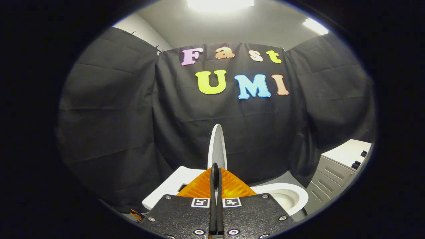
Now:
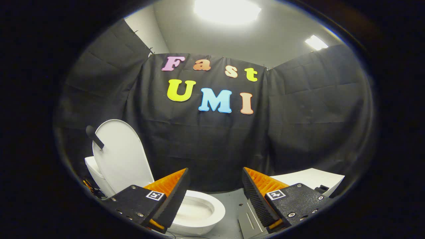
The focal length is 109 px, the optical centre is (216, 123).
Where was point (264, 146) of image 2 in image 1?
[305, 125]
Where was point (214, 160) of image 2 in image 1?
[265, 147]
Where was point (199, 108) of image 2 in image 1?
[239, 96]
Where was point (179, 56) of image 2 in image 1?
[195, 48]
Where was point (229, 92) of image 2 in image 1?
[263, 76]
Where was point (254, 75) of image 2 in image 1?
[277, 57]
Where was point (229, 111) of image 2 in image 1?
[269, 94]
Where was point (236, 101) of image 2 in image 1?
[271, 84]
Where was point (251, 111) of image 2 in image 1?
[287, 92]
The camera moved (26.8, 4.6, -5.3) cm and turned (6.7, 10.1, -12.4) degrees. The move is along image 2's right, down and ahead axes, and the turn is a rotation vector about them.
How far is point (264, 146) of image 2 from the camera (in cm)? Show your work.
Same point in image 1: (305, 125)
Lens distortion: too large to triangulate
Depth by eye: about 118.3 cm
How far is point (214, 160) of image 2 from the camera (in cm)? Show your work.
Same point in image 1: (265, 147)
Lens distortion: too large to triangulate
Depth by eye: about 113.7 cm
